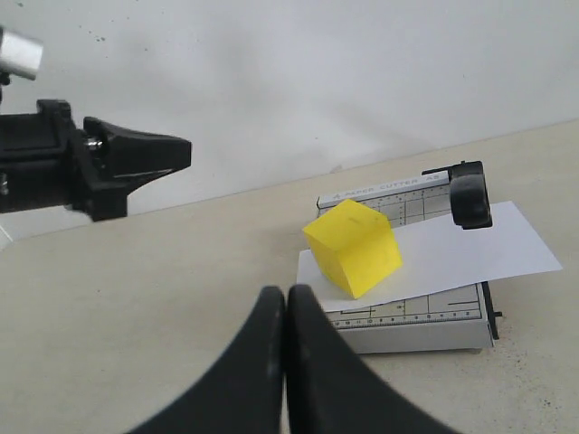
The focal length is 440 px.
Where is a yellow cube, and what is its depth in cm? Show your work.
Pixel: (353, 246)
Opposite edges: (331, 209), (379, 282)
Size in the image = sqrt((379 - 331)**2 + (282 - 209)**2) = 87 px
Actual size ~ 8.3 cm
Distance = focal length * actual size / size in the image = 440 * 8.3 / 87 = 42.0 cm
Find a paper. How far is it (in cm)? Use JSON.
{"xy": [461, 248], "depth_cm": 41.7}
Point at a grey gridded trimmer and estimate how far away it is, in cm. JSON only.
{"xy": [406, 326], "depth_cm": 36.9}
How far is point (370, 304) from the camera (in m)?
0.402
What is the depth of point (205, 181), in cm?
81.5
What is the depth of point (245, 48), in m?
0.648
